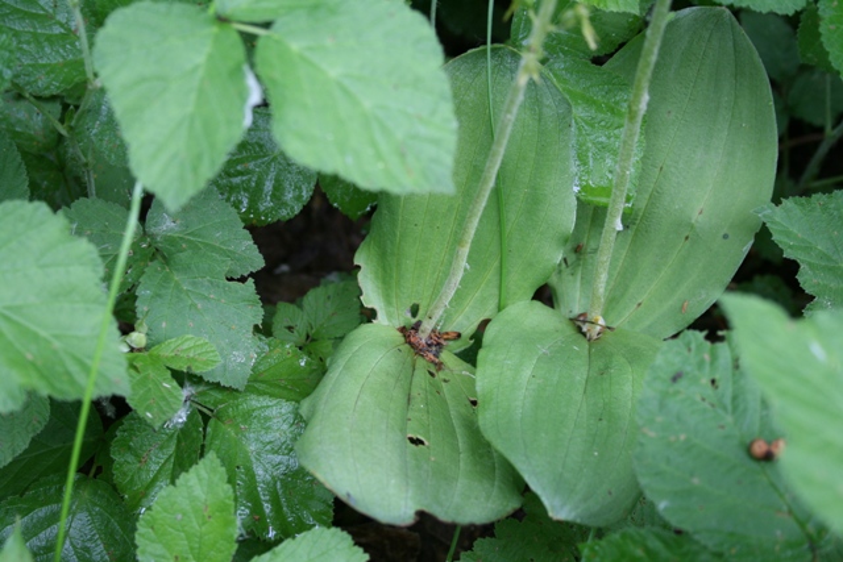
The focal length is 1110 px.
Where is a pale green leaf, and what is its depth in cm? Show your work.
Position in the image: (684, 182)
Edges: (634, 329), (734, 19)
Apparent size = √((734 - 634)² + (329 - 19)²) = 326 px
True size ≈ 13.2 cm
Depth = focal length × true size / apparent size = 1110 × 13.2 / 326 = 44.9 cm
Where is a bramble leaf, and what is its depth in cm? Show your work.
Position in the image: (268, 466)
Edges: (235, 399), (299, 532)
Apparent size = √((299 - 235)² + (532 - 399)²) = 148 px
True size ≈ 5.4 cm
Depth = focal length × true size / apparent size = 1110 × 5.4 / 148 = 40.5 cm
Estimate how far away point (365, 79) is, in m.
0.325
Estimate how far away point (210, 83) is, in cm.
32.2
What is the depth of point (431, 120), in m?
0.323
